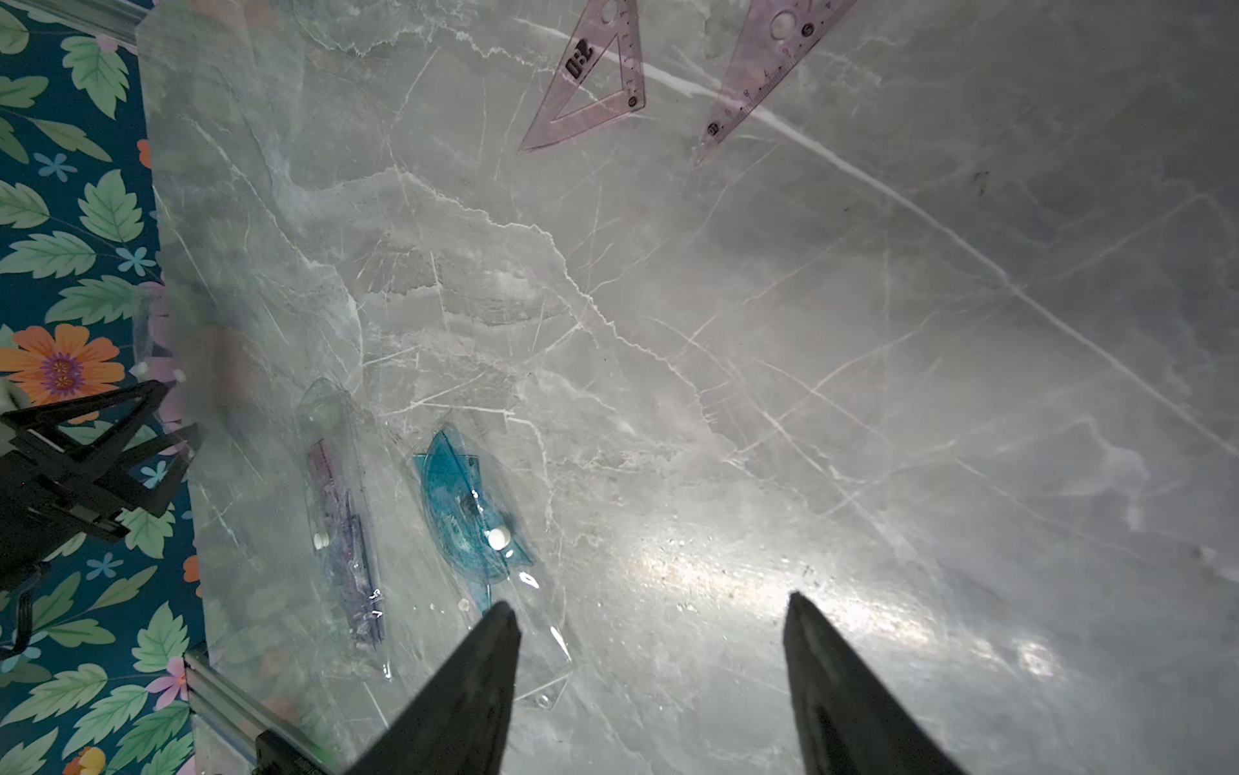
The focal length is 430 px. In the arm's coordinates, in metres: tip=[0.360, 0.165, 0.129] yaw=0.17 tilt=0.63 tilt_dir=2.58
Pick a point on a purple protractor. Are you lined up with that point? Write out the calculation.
Purple protractor: pixel (626, 101)
Going straight down, the gripper lands at: (764, 483)
Error right in the picture ≈ -0.070 m
Error up in the picture ≈ 0.171 m
Picture right, in the arm's axes = (cos(yaw), sin(yaw)) = (cos(0.17), sin(0.17)) = (0.986, 0.169)
Picture up, in the arm's axes = (-sin(yaw), cos(yaw)) = (-0.169, 0.986)
Move = error right × picture right + error up × picture up = -0.070 × (0.986, 0.169) + 0.171 × (-0.169, 0.986) = (-0.098, 0.157) m
Goal = tip + move = (0.360, 0.165) + (-0.098, 0.157) = (0.262, 0.322) m
Distance to move = √((-0.098)² + 0.157²) = 0.185 m
Lined up (within 0.02 m)? 0.185 ≥ 0.02, so no
